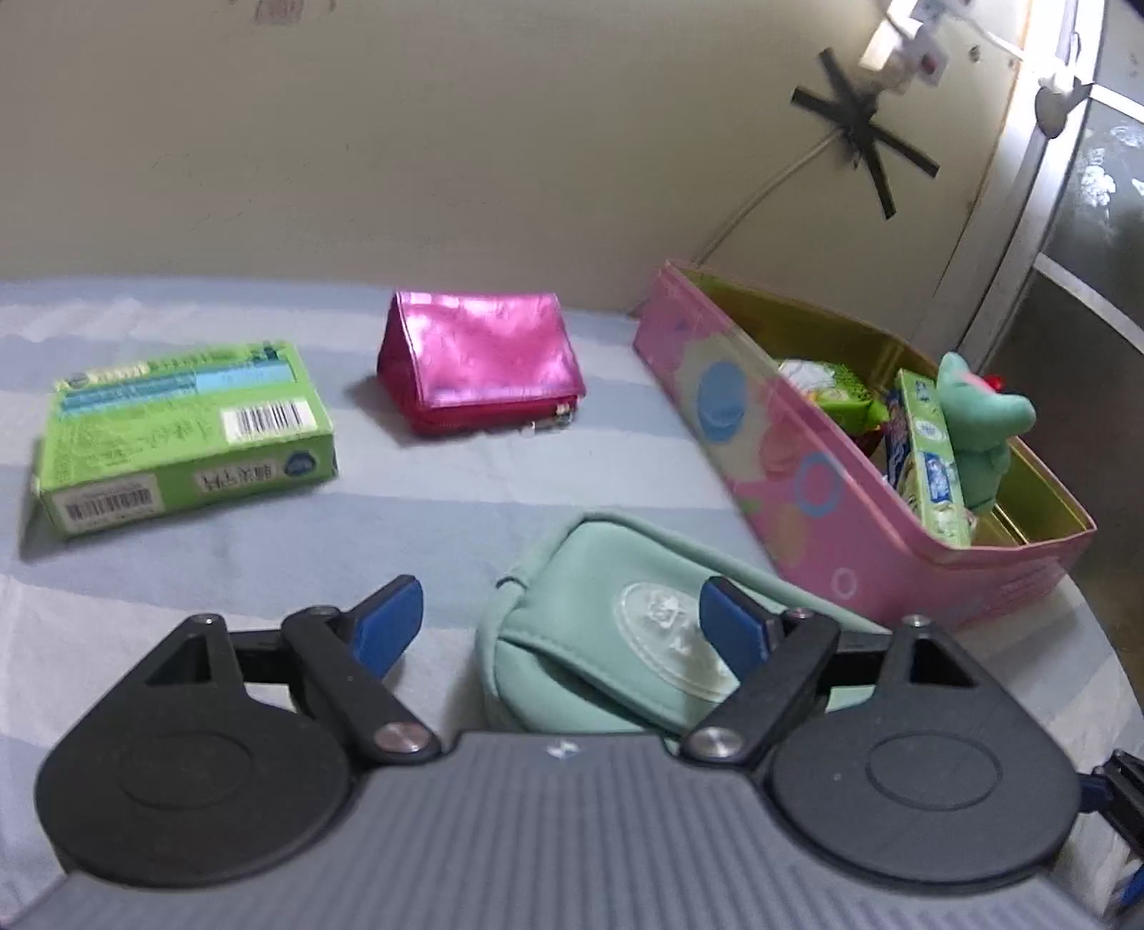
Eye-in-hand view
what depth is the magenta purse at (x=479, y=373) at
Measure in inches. I'd estimate 9.4 inches.
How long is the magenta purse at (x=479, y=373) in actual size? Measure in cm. Around 10.3 centimetres long.
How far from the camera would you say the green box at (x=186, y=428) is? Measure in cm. Depth: 15.9 centimetres.
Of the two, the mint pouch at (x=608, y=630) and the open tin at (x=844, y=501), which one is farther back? The open tin sits farther back.
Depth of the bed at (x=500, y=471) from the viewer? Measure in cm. Looks like 23.0 centimetres.
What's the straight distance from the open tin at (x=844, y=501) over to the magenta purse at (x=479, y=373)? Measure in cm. Looks like 16.9 centimetres.
